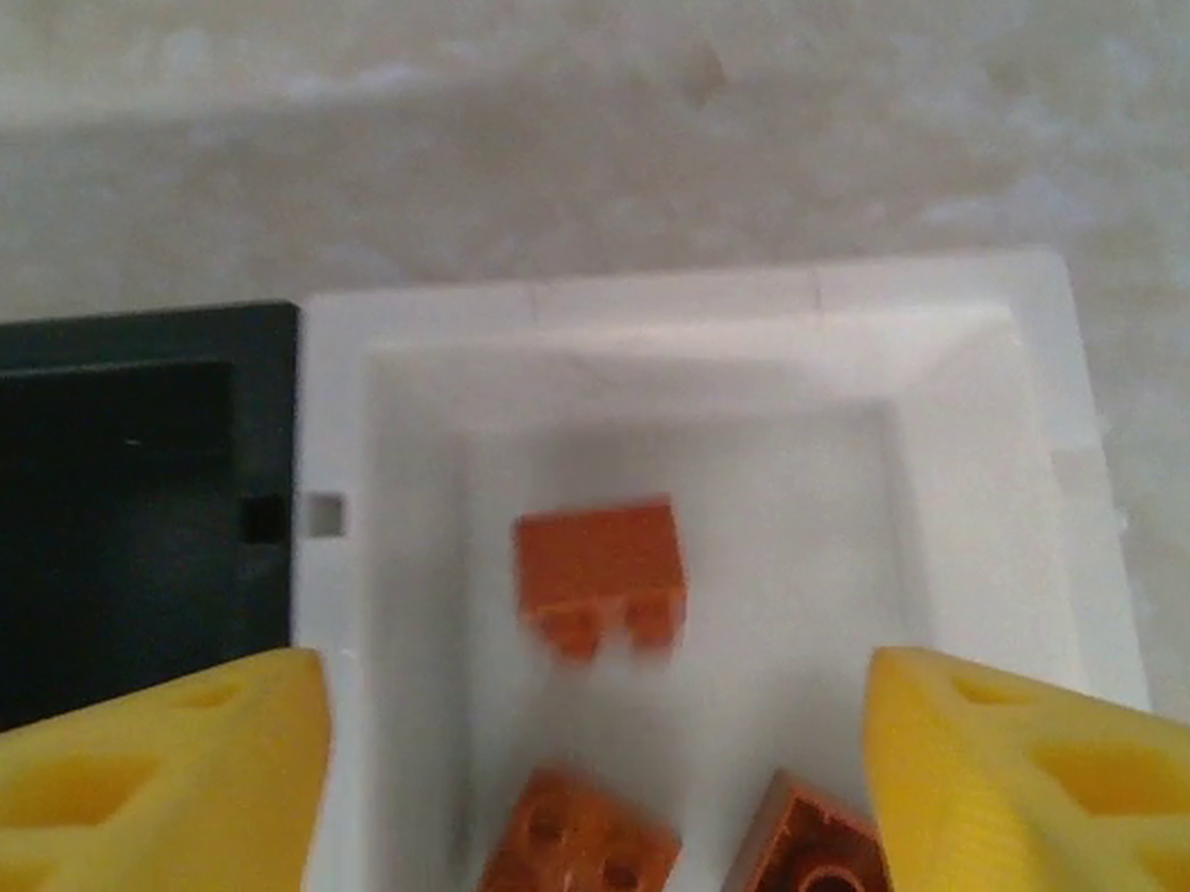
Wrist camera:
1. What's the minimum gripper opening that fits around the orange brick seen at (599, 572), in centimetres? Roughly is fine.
3 cm
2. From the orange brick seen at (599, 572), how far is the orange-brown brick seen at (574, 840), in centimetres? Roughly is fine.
5 cm
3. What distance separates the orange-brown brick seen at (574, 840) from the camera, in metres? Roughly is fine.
0.17 m
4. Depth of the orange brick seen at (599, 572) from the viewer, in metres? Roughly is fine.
0.17 m
